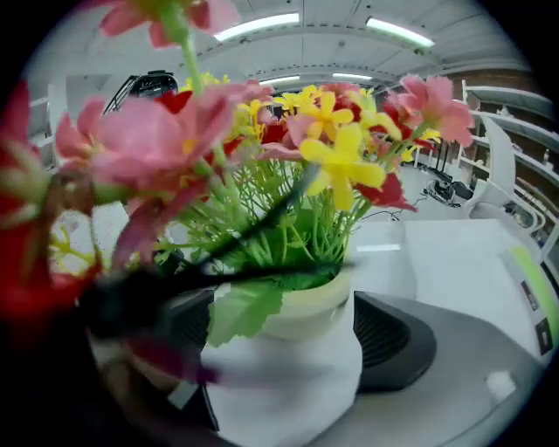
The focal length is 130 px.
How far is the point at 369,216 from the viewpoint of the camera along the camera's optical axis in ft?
3.071

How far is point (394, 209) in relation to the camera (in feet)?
3.167

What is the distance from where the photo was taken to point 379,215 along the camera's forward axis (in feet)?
3.075

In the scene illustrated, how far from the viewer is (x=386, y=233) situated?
71.2 centimetres

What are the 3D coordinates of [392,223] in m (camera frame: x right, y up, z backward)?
(0.795, 0.031, -0.764)

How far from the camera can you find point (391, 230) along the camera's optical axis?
721 millimetres

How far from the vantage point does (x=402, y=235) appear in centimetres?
67.7

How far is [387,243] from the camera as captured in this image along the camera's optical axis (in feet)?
2.120

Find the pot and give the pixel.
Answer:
[307, 316]

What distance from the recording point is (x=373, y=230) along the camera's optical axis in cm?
78.2
